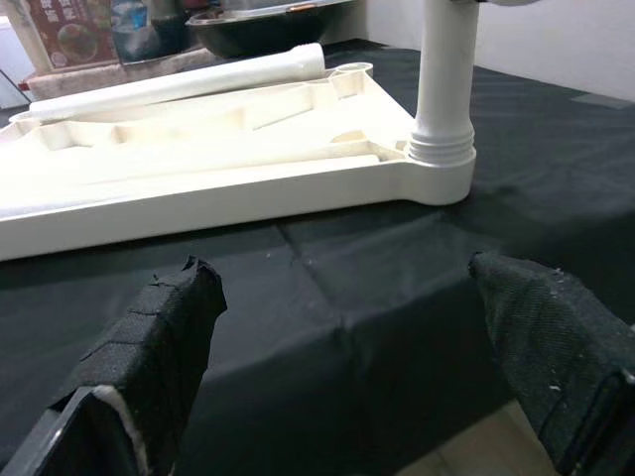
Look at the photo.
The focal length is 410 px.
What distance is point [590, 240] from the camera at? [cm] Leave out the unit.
25.1
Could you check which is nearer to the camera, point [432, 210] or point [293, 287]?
point [293, 287]
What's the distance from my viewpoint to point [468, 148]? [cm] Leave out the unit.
27.8
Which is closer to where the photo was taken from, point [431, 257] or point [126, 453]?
point [126, 453]
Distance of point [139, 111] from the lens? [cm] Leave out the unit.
45.6
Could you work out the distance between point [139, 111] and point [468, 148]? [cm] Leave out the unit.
36.6
